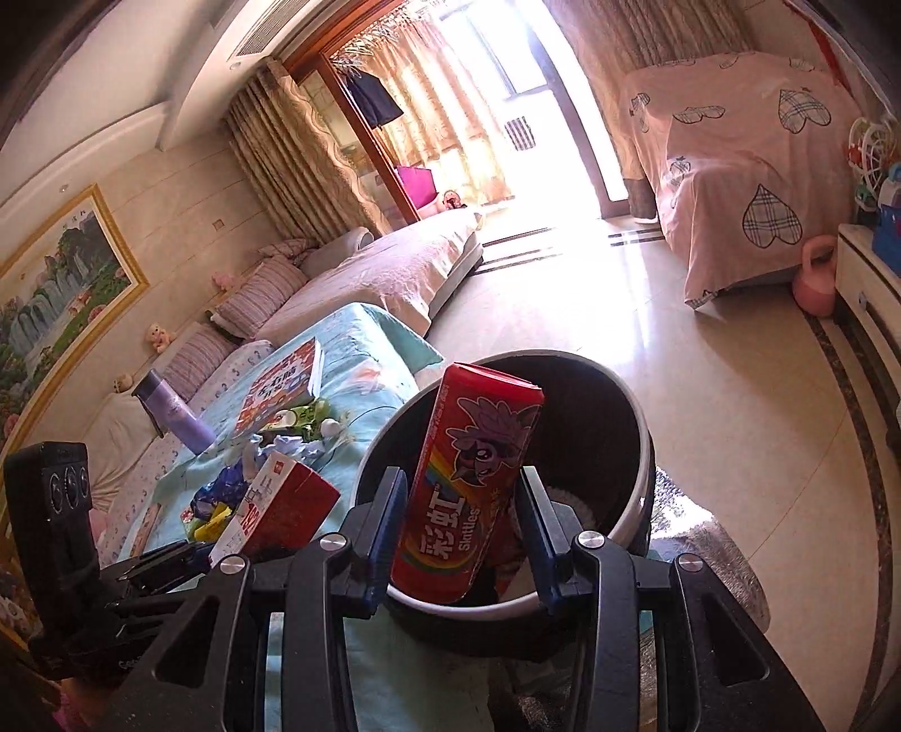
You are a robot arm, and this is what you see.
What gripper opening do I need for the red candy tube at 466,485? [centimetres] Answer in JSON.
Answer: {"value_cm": 3.2}
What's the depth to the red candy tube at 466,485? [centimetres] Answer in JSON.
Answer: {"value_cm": 10.6}
